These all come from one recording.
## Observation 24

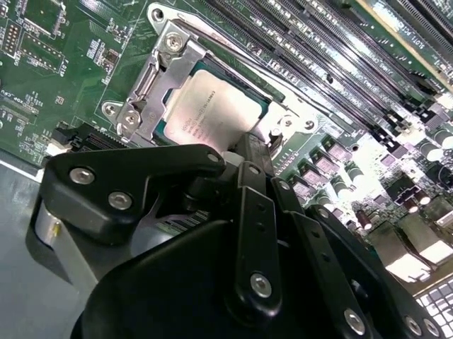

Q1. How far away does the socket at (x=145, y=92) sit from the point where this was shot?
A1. The estimated depth of the socket at (x=145, y=92) from the camera is 14.2 cm.

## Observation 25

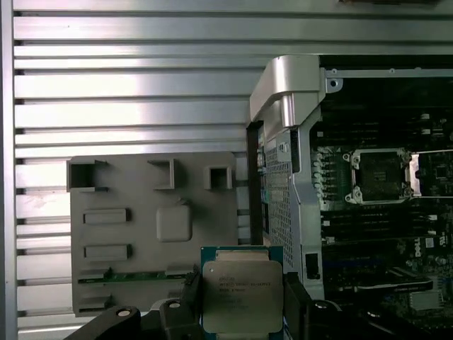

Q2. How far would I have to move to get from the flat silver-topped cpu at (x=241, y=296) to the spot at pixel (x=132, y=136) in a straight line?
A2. The distance of the flat silver-topped cpu at (x=241, y=296) from the spot at pixel (x=132, y=136) is about 29.2 cm.

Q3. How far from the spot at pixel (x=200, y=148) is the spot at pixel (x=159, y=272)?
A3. From the spot at pixel (x=159, y=272) to the spot at pixel (x=200, y=148) it is 17.3 cm.

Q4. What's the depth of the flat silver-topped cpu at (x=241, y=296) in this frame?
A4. Relative to the camera, the flat silver-topped cpu at (x=241, y=296) sits at a depth of 14.8 cm.

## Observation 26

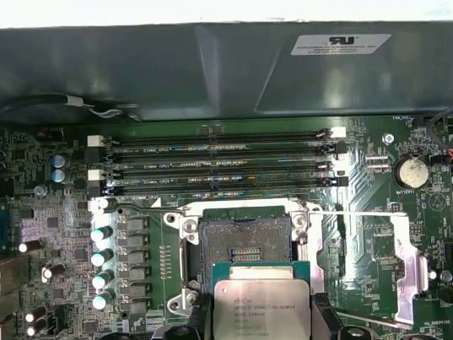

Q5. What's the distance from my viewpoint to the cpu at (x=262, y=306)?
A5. Looking through the camera, the cpu at (x=262, y=306) is about 14.7 cm away.

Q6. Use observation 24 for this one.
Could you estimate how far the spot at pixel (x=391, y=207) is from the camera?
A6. The camera sees the spot at pixel (x=391, y=207) at a depth of 18.3 cm.

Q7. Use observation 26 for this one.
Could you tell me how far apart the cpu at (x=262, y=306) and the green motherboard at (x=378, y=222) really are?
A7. distance from the cpu at (x=262, y=306) to the green motherboard at (x=378, y=222) is roughly 11.5 cm

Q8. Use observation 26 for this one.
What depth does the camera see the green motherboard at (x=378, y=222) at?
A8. From the look of it, the green motherboard at (x=378, y=222) is 21.9 cm from the camera.

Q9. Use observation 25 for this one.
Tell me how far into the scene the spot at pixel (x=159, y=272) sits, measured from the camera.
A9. Seen from the camera, the spot at pixel (x=159, y=272) lies at a depth of 36.3 cm.

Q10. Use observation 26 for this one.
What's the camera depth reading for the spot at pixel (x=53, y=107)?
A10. The spot at pixel (x=53, y=107) sits 17.6 cm from the camera.

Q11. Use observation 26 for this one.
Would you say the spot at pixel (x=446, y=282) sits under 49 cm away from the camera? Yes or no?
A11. Yes.

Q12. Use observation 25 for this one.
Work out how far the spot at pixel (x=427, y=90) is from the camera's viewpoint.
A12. The spot at pixel (x=427, y=90) lies at roughly 28.9 cm from the camera.

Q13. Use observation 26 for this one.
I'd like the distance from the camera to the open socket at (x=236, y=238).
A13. The distance from the camera to the open socket at (x=236, y=238) is 21.4 cm.

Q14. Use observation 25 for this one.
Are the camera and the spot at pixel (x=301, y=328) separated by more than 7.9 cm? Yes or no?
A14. Yes.

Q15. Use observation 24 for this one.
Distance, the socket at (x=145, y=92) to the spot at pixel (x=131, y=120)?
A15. The straight-line distance between the socket at (x=145, y=92) and the spot at pixel (x=131, y=120) is 1.9 cm.

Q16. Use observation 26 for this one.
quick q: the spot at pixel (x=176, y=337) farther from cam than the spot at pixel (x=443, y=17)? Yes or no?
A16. Yes.

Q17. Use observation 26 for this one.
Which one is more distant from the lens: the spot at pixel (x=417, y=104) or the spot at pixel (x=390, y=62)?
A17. Of the pair the spot at pixel (x=417, y=104) and the spot at pixel (x=390, y=62), the one farther out is the spot at pixel (x=417, y=104).

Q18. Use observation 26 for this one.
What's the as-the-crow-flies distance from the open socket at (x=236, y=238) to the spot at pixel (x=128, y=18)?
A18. As the crow flies, the open socket at (x=236, y=238) to the spot at pixel (x=128, y=18) is 16.5 cm.

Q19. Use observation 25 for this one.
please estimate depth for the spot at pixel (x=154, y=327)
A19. The estimated depth of the spot at pixel (x=154, y=327) from the camera is 10.2 cm.

